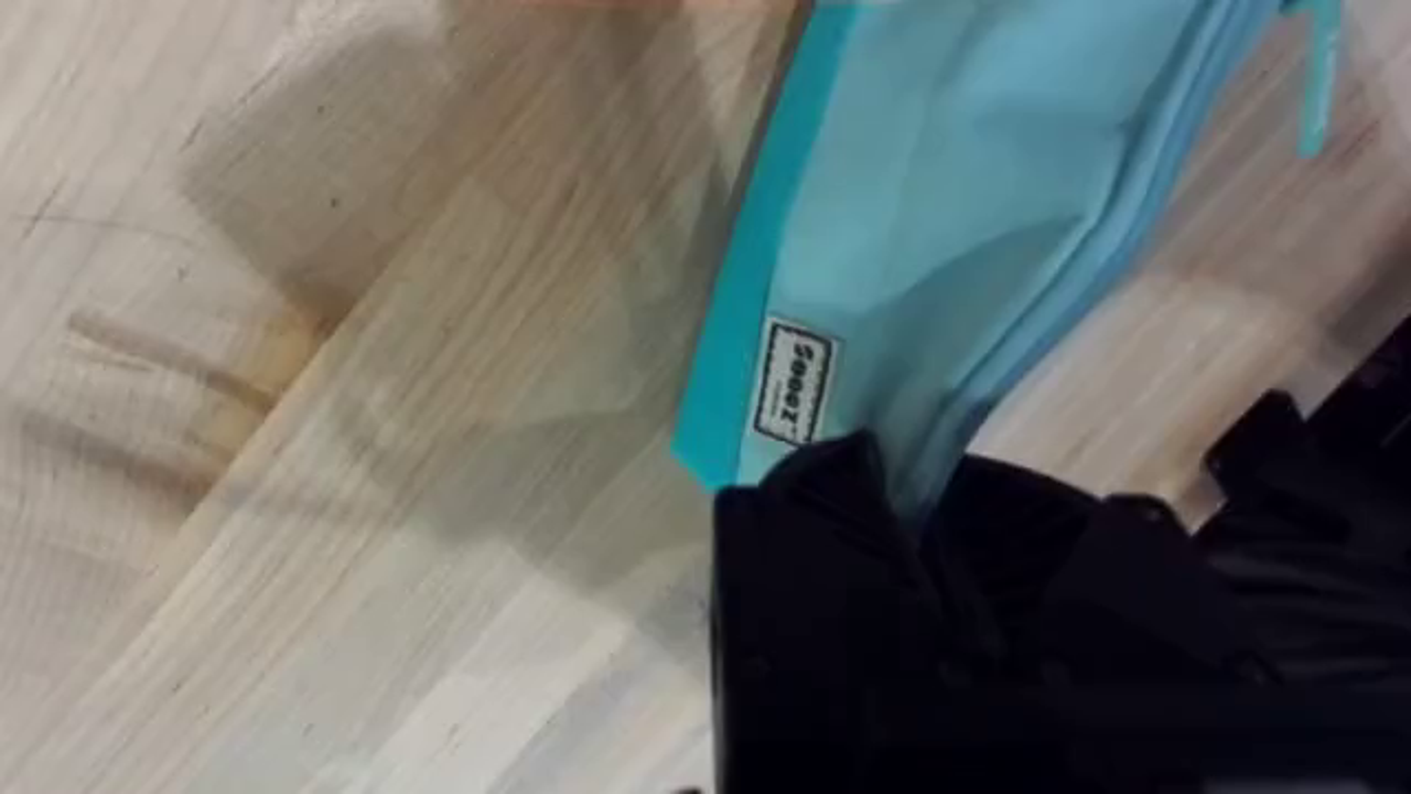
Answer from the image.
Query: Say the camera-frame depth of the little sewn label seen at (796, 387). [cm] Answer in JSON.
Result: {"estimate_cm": 21.0}
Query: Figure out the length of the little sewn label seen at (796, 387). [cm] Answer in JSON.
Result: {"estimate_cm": 3.0}
